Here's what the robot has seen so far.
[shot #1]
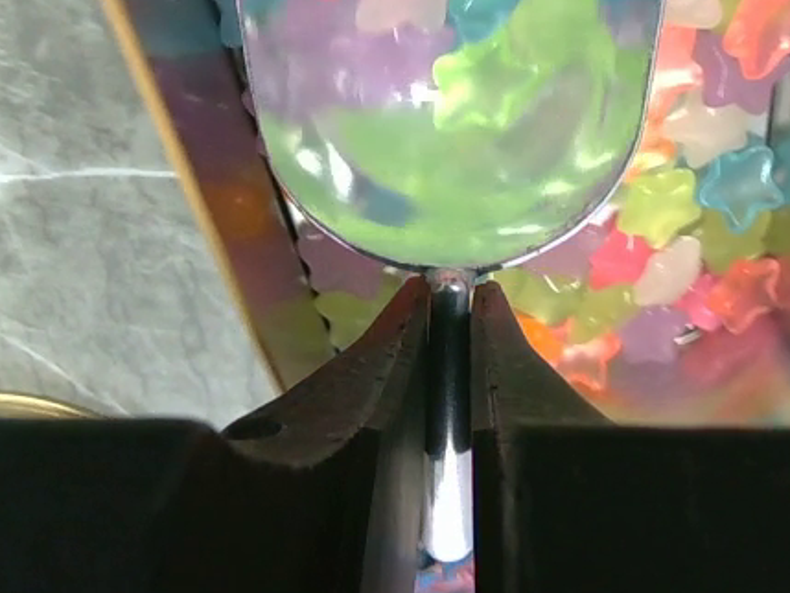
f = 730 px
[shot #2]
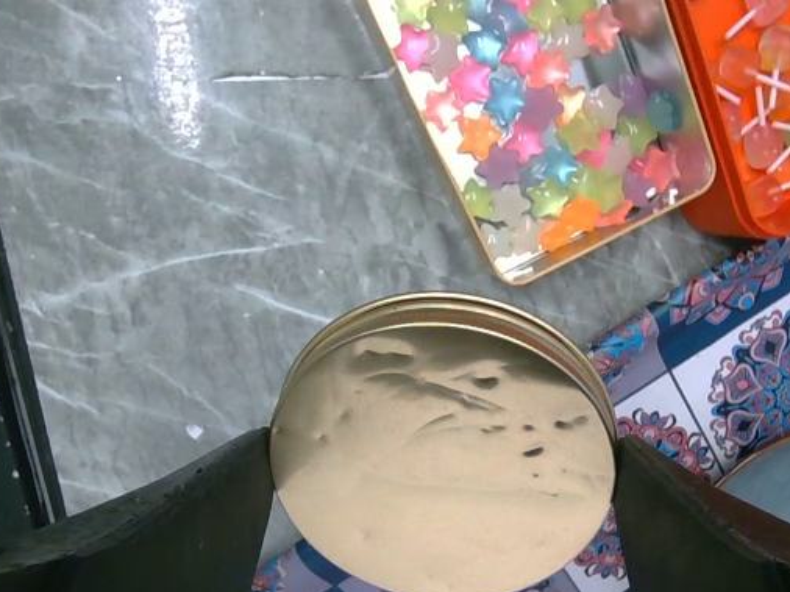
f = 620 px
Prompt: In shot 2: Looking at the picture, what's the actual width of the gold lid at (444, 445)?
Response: 7.8 centimetres

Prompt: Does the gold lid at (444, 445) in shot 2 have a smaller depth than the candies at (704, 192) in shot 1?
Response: Yes

